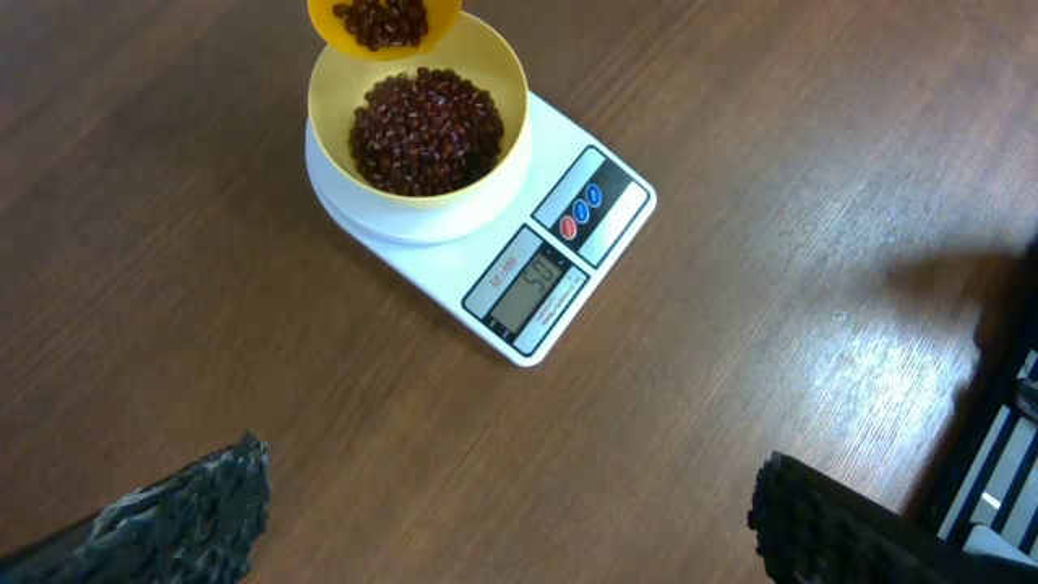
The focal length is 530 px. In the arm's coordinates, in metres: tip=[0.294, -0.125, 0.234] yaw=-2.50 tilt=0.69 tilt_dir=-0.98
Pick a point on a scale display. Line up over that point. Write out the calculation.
Scale display: pixel (534, 287)
Going straight down, the gripper lands at: (500, 436)
Error right in the picture ~ 0.019 m
Error up in the picture ~ 0.093 m
Picture right, in the arm's axes = (cos(yaw), sin(yaw)) = (cos(-2.50), sin(-2.50)) = (-0.801, -0.598)
Picture up, in the arm's axes = (-sin(yaw), cos(yaw)) = (0.598, -0.801)
Move = error right * picture right + error up * picture up = 0.019 * (-0.801, -0.598) + 0.093 * (0.598, -0.801) = (0.040, -0.086) m
Goal = tip + move = (0.294, -0.125) + (0.040, -0.086) = (0.334, -0.211) m
Length of the move = sqrt(0.040**2 + (-0.086)**2) = 0.095 m
Lined up already (within 0.02 m)? 0.095 >= 0.02, so no
